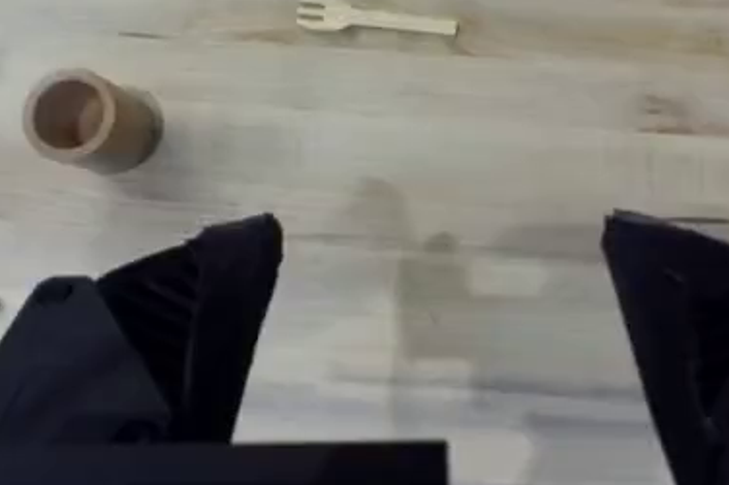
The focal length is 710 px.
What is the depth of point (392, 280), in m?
0.483
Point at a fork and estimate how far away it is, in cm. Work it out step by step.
Location: (326, 14)
Edge pixels: (297, 12), (444, 18)
Apparent size = √((444 - 297)² + (18 - 12)²) = 147 px
Real size ≈ 10.4 cm
Depth = focal length × real size / apparent size = 710 × 10.4 / 147 = 50.2 cm
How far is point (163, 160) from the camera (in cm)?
49.1
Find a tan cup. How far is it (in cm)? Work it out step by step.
Location: (90, 123)
Edge pixels: (71, 163), (110, 82)
Apparent size = √((110 - 71)² + (163 - 82)²) = 90 px
Real size ≈ 5.4 cm
Depth = focal length × real size / apparent size = 710 × 5.4 / 90 = 42.6 cm
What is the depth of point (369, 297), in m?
0.481
